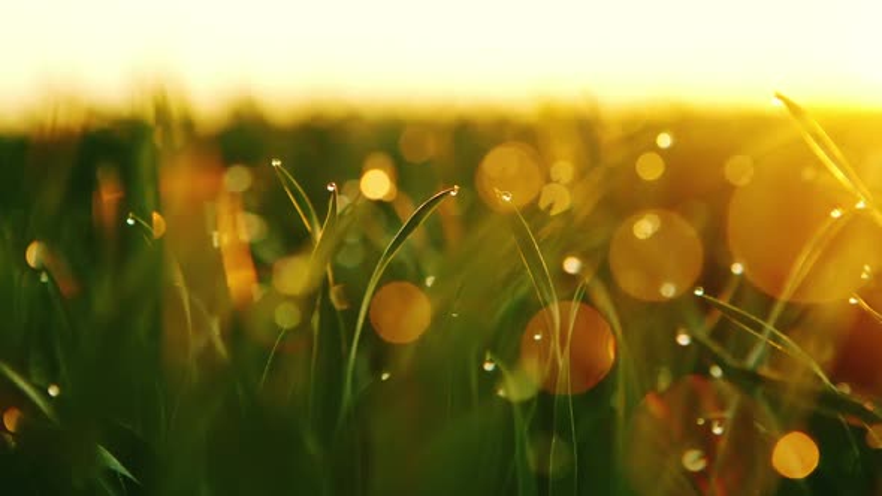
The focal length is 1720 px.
depth to the green grass blade at pixel <375, 281> (cm) = 44.8
